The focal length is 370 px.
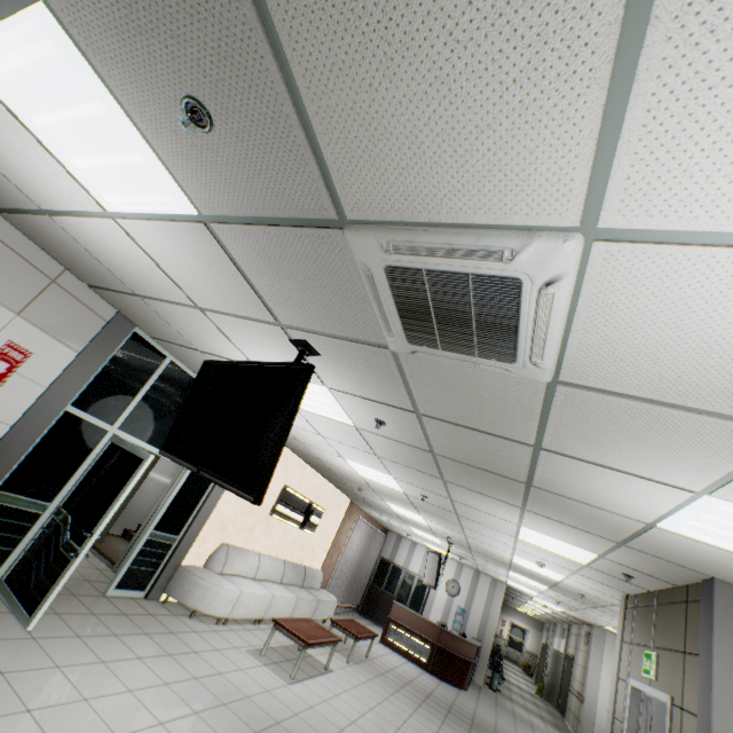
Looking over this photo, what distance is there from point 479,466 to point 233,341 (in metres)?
2.88

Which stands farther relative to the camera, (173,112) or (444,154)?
(173,112)

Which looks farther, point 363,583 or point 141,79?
point 363,583

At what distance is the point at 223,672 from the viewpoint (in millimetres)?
4879

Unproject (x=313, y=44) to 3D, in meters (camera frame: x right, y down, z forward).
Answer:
(-0.17, -1.00, 1.14)

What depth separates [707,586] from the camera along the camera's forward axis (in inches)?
145

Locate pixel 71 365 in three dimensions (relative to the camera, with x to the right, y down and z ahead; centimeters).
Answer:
(-352, -1, 437)

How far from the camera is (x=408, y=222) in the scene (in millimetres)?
1577

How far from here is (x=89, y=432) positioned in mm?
4758

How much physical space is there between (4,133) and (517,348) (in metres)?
3.39

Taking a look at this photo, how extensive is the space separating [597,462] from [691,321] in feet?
5.19

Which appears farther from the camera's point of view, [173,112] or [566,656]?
[566,656]

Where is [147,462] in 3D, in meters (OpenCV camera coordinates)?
(-2.70, 1.18, 4.50)

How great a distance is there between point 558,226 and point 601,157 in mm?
247

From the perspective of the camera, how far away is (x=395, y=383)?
9.73ft

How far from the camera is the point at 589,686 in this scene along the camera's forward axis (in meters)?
11.8

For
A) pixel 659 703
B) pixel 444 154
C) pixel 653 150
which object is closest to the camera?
pixel 653 150

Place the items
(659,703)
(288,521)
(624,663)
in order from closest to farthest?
(659,703) → (624,663) → (288,521)

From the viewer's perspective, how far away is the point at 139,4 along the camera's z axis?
1.26m

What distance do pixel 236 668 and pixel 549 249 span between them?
655cm

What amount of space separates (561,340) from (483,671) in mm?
15618

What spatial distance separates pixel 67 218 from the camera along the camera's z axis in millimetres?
2988

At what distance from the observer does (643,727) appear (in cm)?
476
